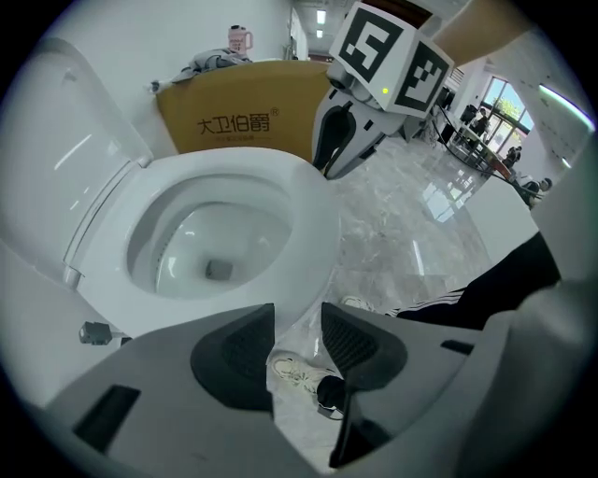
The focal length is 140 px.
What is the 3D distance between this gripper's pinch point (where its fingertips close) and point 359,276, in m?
0.60

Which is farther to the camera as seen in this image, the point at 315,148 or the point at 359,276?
the point at 359,276

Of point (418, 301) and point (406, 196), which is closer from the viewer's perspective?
point (418, 301)

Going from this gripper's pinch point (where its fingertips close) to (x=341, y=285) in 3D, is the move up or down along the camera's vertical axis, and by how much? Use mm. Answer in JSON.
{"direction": "down", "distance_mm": 164}

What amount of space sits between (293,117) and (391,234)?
0.79m

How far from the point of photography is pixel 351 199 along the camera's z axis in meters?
0.86

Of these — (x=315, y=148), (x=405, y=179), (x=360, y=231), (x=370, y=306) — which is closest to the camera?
(x=315, y=148)

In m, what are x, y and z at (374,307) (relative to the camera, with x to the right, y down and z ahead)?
(0.348, 0.317, 0.542)

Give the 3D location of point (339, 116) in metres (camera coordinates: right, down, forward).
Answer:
(0.055, -0.152, 0.140)

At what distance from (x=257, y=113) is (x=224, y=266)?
60.0cm

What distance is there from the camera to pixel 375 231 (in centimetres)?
74.3

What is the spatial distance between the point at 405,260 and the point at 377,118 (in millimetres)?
811

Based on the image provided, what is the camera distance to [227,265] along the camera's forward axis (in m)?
0.46

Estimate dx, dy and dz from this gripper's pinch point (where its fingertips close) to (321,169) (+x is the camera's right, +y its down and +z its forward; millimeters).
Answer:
(32, -158, 93)

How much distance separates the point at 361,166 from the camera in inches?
42.51

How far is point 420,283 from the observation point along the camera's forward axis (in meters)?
0.59

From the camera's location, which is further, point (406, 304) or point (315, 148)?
point (406, 304)

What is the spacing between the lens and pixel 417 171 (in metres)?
1.17

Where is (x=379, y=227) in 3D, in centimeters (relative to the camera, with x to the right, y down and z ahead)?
(49.6, -5.7, 76.2)

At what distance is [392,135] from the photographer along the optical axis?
96 millimetres

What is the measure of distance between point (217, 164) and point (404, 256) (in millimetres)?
908

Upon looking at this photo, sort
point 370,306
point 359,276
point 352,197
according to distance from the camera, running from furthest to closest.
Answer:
point 352,197, point 359,276, point 370,306

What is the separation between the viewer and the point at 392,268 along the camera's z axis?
636 millimetres

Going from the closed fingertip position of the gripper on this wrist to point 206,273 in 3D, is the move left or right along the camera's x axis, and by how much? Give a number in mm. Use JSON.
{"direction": "left", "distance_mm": 316}

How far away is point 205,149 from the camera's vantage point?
1.904ft

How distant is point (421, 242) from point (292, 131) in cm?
96.7

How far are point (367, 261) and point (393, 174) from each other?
0.98 metres
